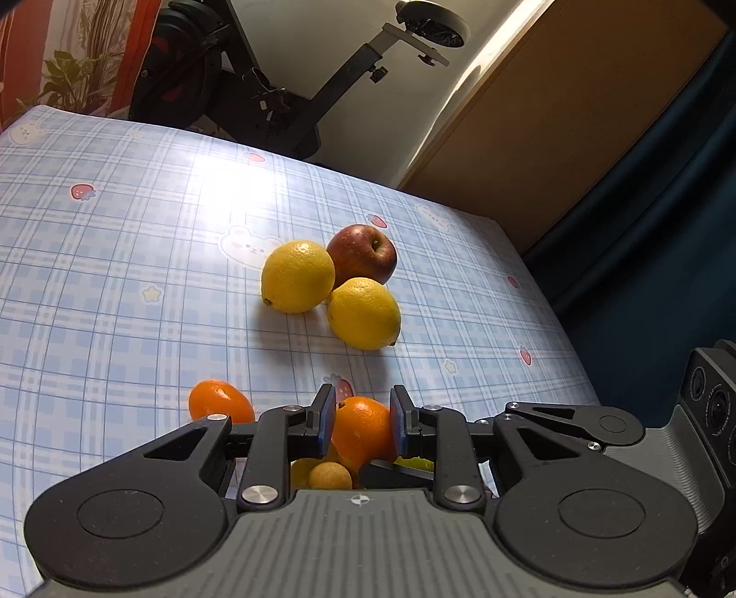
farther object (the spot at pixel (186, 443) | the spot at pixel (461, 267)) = spot at pixel (461, 267)
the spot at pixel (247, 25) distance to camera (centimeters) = 86.9
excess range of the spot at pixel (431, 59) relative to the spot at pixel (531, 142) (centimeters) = 16.6
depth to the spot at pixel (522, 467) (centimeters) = 6.5
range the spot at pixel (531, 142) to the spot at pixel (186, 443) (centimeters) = 70.4
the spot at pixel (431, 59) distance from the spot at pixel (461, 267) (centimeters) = 64.6
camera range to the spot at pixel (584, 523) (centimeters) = 4.4
